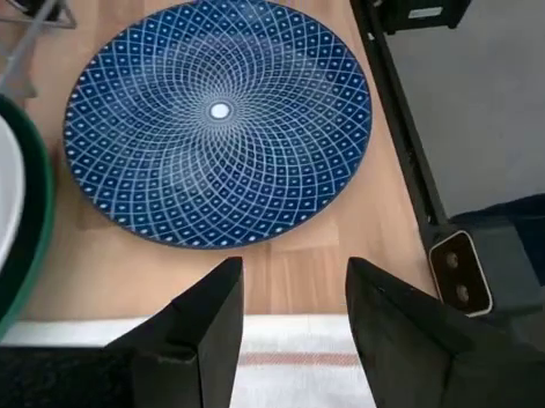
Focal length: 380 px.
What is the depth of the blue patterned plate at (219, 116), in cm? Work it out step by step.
True span ~ 21.0 cm
Edges: (66, 124), (370, 124)
Span in pixels = 370 - 66 = 304 px
Depth = focal length * true span / span in pixels = 380 * 21.0 / 304 = 26.2 cm
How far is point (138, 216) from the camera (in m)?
0.235
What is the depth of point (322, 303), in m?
0.228
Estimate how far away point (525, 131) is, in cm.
108.1
